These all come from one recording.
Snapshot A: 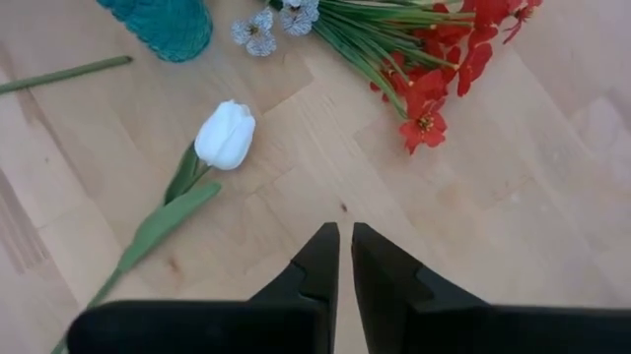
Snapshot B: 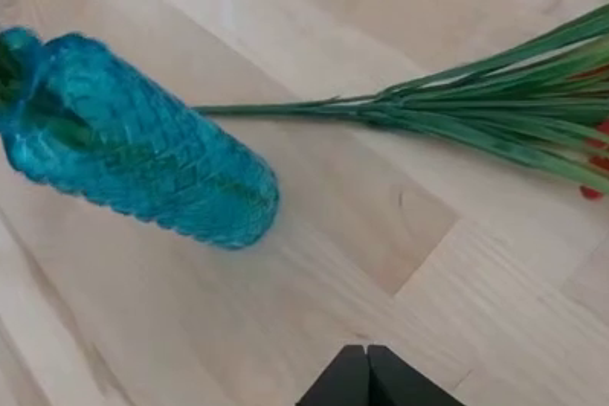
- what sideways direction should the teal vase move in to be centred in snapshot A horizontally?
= right
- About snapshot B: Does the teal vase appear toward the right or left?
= left
